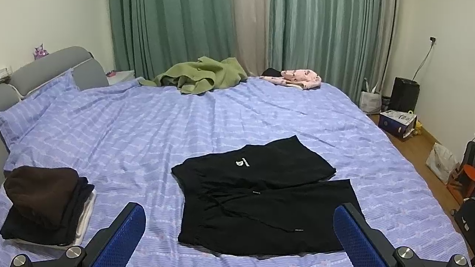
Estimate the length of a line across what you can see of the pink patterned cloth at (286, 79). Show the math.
Actual size ≈ 42.3 cm
Edge pixels: (263, 79), (321, 79)
Apparent size = 321 - 263 = 58 px
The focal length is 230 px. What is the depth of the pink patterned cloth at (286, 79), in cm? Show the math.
Depth = focal length * actual size / apparent size = 230 * 42.3 / 58 = 167.7 cm
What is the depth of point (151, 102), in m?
1.27
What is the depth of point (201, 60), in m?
1.52
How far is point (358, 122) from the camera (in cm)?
111.6
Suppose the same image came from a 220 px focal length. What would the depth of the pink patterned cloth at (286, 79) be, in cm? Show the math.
Depth = focal length * actual size / apparent size = 220 * 42.3 / 58 = 160.4 cm
